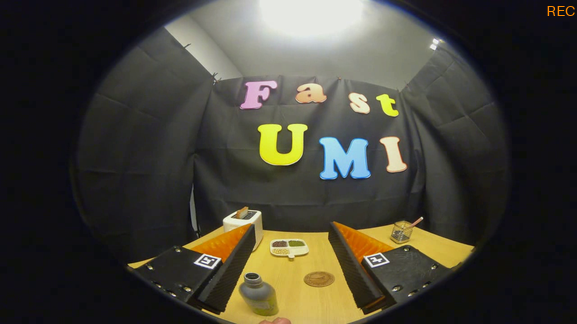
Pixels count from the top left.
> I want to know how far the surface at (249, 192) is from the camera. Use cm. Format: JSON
{"result_cm": 85.0}
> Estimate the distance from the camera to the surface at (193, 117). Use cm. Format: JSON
{"result_cm": 82.4}
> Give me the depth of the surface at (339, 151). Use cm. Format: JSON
{"result_cm": 90.0}
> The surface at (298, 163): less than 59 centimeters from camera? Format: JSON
{"result": false}
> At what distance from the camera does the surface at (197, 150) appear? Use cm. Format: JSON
{"result_cm": 87.2}
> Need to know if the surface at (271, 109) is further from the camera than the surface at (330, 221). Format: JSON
{"result": true}
